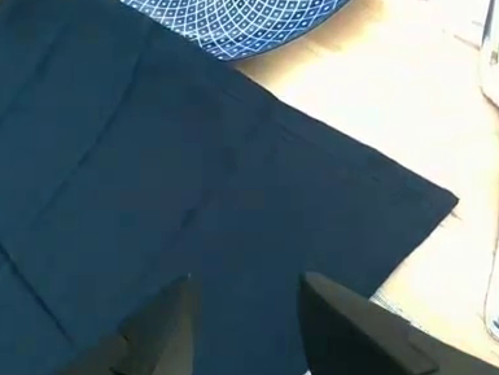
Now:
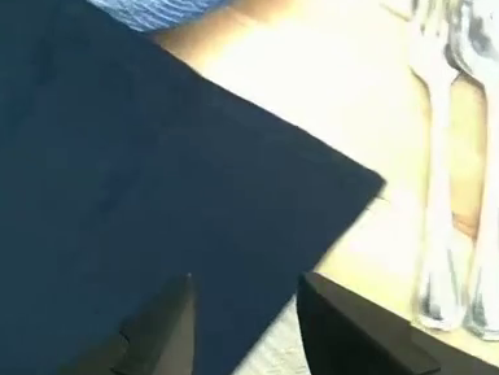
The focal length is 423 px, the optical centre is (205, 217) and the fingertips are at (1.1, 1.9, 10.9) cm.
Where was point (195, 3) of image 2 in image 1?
[271, 34]
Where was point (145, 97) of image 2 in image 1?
[226, 117]
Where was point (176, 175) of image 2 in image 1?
[255, 190]
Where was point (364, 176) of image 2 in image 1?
[438, 194]
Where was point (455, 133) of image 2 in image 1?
out of view
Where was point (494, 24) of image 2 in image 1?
out of view
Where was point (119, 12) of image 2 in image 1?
[205, 43]
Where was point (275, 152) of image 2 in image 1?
[349, 171]
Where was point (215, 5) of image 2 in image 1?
[291, 35]
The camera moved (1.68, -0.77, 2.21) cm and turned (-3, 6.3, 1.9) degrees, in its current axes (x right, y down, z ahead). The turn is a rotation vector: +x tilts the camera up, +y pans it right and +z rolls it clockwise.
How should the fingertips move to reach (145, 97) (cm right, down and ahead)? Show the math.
In image 1: (226, 117)
Lens distortion: small
Corrected for the turn = (226, 117) rotated by (3, -6.3, -1.9) degrees = (176, 93)
Parallax in x = 176 - 145 = 31 px
Pixels from centre = 176 - 205 = -29 px
Depth = (focal length * move right - pixels from centre * move ahead) / parallax = (423 * 1.68 - (-29) * 2.21) / 31 = (710.64 - (-64.09)) / 31 = 774.73 / 31 = 25.0 cm
Right of the camera = (x - centre x) * depth / focal length = (145 - 205) * 25.0 / 423 = -3.5 cm
Down from the camera = (y - centre y) * depth / focal length = (97 - 217) * 25.0 / 423 = -7.1 cm
From the fingertips = (right, down, depth) - fingertips = (-3.5, -7.1, 25.0) - (1.1, 1.9, 10.9) = (-4.6, -9.0, 14.1) cm
Would closing now pinch that exact spot? no
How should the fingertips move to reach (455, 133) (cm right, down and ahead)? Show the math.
In image 1: out of view, so can't triangulate
Depth: about 20.4 cm
Right of the camera: about 12.2 cm
Down from the camera: about -4.1 cm
From the fingertips = (right, down, depth) - fingertips = (12.2, -4.1, 20.4) - (1.1, 1.9, 10.9) = (11.1, -6.0, 9.5) cm
Would closing now pinch that exact spot? no
